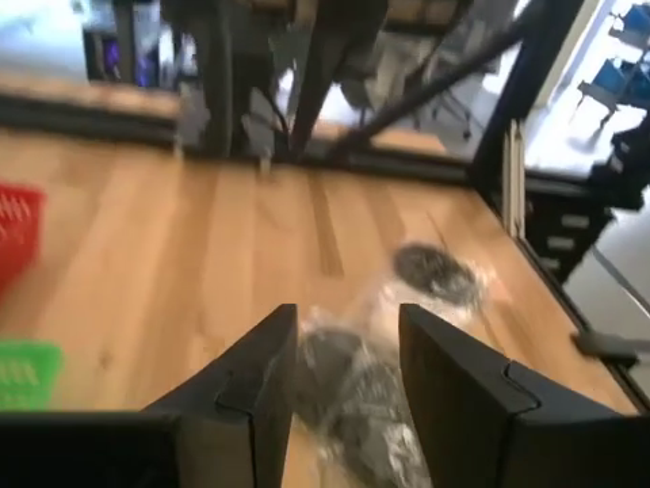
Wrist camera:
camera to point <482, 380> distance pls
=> 6.7 cm
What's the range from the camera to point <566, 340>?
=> 41.8 cm
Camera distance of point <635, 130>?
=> 64.2 cm
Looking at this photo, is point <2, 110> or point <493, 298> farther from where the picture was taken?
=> point <2, 110>
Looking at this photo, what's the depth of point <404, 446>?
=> 28.1 cm
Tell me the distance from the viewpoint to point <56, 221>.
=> 40.2 cm
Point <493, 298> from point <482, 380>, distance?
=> 40.8 cm
